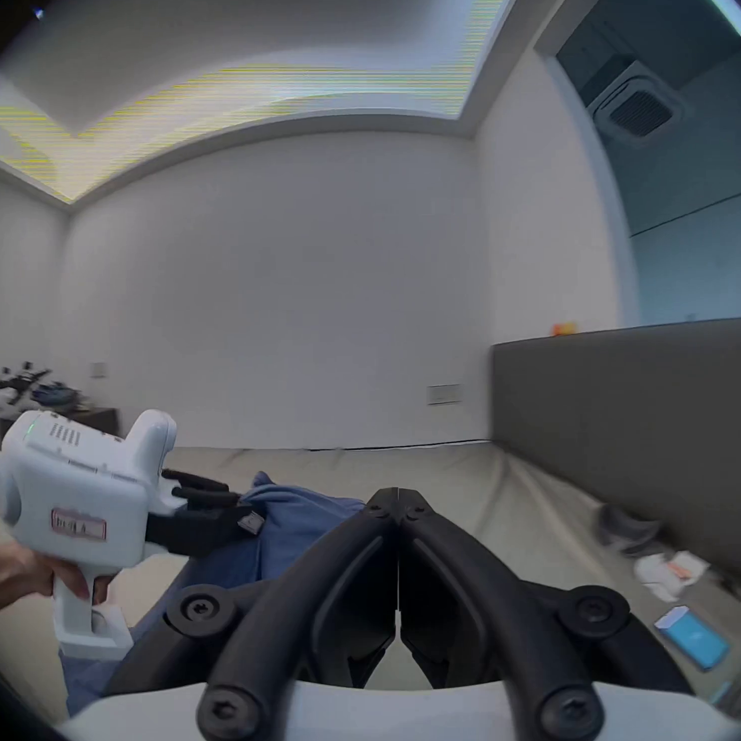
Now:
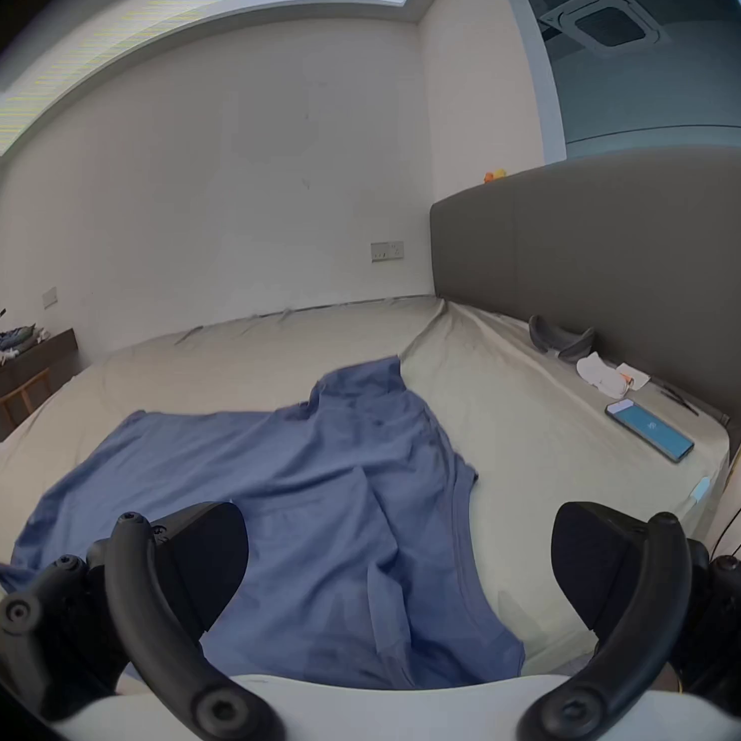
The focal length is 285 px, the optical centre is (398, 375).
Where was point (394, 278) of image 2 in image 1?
[450, 421]
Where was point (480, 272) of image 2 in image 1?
[543, 432]
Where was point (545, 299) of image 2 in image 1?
[612, 477]
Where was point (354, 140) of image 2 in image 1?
[414, 272]
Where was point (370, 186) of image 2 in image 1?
[430, 324]
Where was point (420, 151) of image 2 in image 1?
[480, 285]
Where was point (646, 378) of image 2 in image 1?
[703, 567]
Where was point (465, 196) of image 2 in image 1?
[529, 346]
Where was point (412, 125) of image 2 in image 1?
[471, 256]
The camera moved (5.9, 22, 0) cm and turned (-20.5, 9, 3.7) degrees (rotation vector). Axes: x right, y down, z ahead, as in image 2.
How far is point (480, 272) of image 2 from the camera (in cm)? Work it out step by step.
Match in image 1: (543, 432)
Lens distortion: too large to triangulate
Estimated depth: about 104.6 cm
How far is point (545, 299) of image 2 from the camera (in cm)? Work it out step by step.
Match in image 1: (612, 477)
Lens distortion: too large to triangulate
Estimated depth: about 73.8 cm
